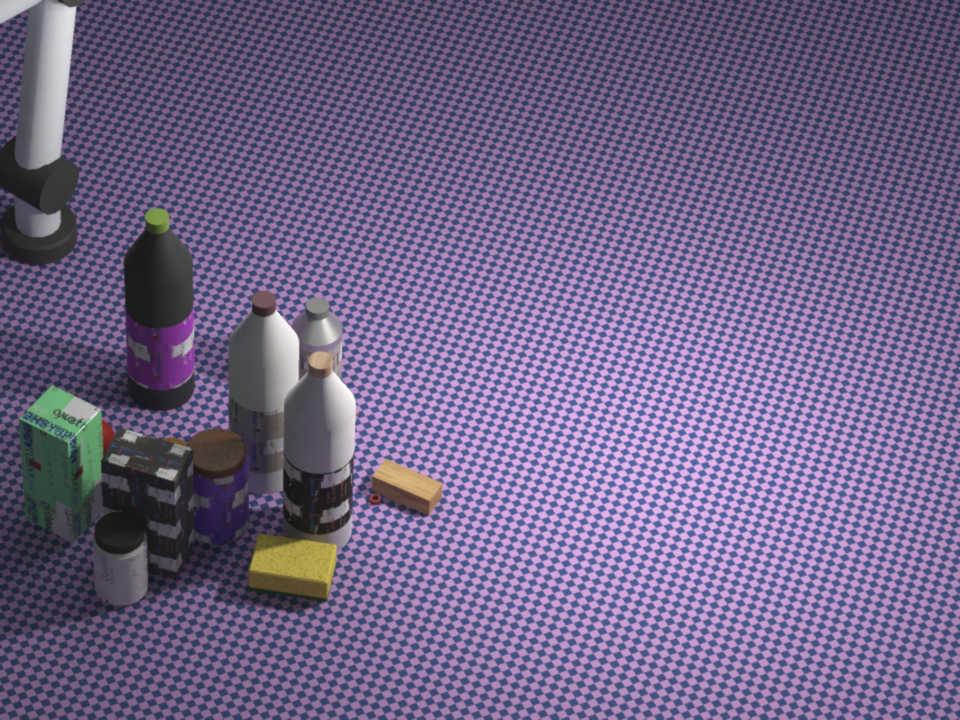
The camera sees the bottle at <319, 456> at a depth of 432 cm.
A straight line from the bottle at <319, 456> to the jar at <120, 558> would be 27 cm long.
The distance between the lens and the jar at <120, 558> is 431 cm.
The real-world distance between the sponge at <292, 567> and the point at <535, 64> is approximately 106 cm.
